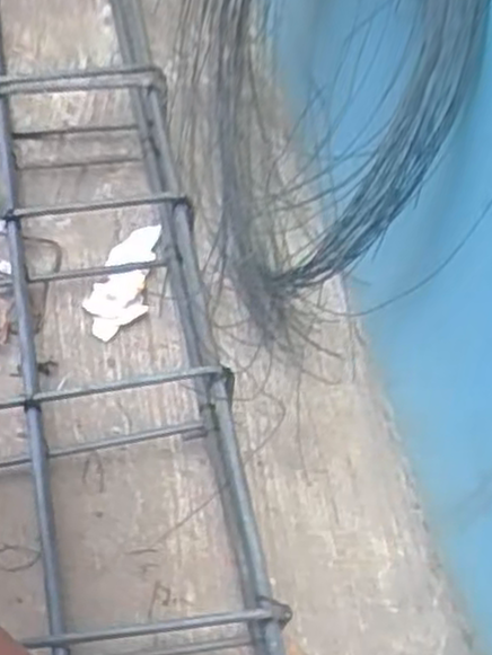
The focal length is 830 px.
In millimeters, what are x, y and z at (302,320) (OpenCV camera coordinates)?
(37, -1, 609)

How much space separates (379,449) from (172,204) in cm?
21.9

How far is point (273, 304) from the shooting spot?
0.630 m

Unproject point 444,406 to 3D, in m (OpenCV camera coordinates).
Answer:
(0.124, 0.055, 0.562)

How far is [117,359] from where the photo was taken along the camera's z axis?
608mm

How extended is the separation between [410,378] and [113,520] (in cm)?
22.2

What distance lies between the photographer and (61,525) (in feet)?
1.699

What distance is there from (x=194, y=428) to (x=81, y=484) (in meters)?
0.085

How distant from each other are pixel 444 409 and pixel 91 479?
23.1 cm

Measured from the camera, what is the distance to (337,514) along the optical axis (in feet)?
1.817

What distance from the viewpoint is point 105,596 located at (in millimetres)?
497

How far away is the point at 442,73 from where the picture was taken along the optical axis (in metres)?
0.518

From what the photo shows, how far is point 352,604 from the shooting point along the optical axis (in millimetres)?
513

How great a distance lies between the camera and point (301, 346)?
0.605 meters

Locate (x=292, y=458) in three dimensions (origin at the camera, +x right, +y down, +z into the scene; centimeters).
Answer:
(3.1, 9.1, 57.4)

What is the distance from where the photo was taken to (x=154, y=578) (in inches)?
19.94
